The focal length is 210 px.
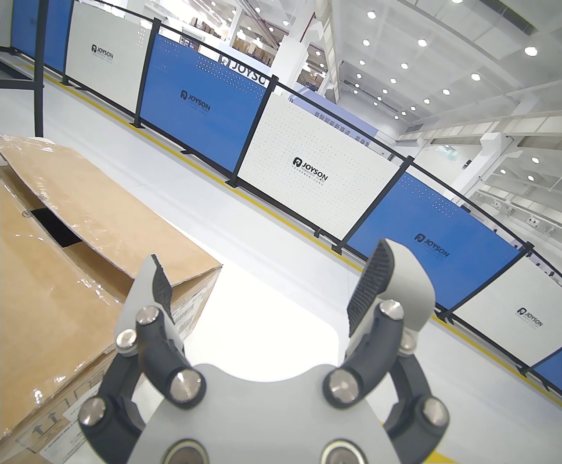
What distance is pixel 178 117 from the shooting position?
238.4 cm

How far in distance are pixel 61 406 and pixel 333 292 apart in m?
1.781

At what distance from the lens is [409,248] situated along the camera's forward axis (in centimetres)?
212.7

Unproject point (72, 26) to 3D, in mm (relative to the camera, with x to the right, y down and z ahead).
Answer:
(-2430, -2589, 2335)

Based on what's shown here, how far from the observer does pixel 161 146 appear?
2.378 m

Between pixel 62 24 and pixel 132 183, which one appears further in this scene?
pixel 62 24

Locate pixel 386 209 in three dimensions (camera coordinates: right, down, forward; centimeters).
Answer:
(115.1, -23.4, 207.7)

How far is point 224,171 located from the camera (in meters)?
2.463

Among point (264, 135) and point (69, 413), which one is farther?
point (264, 135)

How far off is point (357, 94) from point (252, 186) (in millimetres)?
8902

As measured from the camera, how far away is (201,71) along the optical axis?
6.985 feet

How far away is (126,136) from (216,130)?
0.926 metres

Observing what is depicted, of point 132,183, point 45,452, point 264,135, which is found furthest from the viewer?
point 264,135

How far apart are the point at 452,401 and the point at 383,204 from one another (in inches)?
63.57

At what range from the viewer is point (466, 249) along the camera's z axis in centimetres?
193.8

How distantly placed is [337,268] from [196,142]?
208.0cm

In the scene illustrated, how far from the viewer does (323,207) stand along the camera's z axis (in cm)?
229.3

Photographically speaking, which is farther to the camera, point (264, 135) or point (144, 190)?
point (264, 135)

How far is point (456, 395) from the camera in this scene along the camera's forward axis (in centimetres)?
146.7

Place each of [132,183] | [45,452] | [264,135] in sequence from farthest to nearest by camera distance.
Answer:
[264,135], [132,183], [45,452]

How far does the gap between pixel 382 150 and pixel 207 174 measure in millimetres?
1815

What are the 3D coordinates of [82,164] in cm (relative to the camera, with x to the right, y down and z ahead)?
(-27.2, -10.2, 30.5)

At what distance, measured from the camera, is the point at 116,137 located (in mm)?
2078
